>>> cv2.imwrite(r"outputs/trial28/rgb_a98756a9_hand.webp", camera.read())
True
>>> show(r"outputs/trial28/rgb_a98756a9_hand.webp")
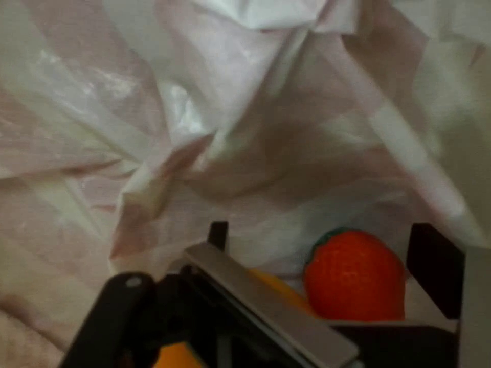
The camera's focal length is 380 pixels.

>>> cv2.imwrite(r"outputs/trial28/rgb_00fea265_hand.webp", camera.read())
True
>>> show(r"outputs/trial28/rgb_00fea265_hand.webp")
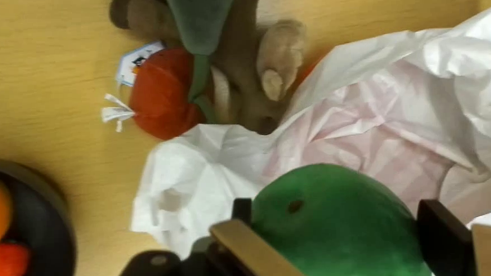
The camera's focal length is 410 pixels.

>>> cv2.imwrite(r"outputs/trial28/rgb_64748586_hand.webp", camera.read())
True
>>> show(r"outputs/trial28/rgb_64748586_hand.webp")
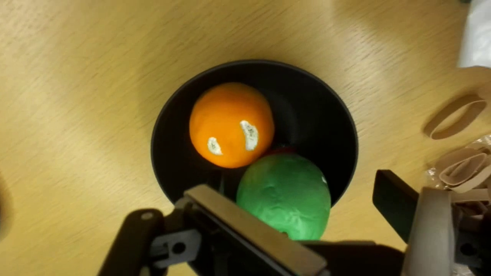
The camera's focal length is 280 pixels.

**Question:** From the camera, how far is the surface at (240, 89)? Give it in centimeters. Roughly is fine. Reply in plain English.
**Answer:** Approximately 22 cm.

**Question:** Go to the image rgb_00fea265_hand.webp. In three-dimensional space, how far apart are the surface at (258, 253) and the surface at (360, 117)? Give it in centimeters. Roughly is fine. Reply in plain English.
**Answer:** ~35 cm

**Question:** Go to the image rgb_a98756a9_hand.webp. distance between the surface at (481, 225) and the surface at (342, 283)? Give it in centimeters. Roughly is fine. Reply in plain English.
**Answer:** About 10 cm.

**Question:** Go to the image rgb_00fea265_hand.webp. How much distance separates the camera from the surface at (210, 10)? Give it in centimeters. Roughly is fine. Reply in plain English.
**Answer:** Roughly 31 cm from the viewpoint.

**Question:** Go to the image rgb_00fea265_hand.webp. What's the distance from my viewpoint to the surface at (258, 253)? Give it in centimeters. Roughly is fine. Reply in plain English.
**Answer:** The depth is 11 cm.

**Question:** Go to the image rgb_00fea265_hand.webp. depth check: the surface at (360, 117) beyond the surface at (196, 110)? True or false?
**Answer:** true

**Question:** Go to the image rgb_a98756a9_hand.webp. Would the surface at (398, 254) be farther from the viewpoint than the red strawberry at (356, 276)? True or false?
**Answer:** true

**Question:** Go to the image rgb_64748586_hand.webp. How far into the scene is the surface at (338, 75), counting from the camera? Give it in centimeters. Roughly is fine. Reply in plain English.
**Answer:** 27 cm.

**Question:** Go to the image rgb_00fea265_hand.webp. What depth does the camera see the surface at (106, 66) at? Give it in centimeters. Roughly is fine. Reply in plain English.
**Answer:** The camera is 39 cm from the surface at (106, 66).

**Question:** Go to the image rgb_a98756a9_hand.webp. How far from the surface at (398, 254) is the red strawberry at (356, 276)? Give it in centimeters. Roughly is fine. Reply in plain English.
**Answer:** Close to 5 cm.

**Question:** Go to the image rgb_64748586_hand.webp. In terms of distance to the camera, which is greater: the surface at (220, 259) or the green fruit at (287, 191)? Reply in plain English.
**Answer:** The green fruit at (287, 191), it's more distant.

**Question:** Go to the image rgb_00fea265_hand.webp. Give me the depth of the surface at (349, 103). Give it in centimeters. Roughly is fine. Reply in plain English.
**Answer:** About 42 cm from the camera.

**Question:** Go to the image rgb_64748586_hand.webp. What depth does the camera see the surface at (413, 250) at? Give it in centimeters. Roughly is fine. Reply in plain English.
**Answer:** That's 8 cm.

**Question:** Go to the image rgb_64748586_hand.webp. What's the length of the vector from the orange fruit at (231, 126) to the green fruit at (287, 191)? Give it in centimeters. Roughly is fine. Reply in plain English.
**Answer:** It comes to 6 cm.

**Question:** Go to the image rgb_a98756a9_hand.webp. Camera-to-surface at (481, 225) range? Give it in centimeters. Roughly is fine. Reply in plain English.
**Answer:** About 20 cm.

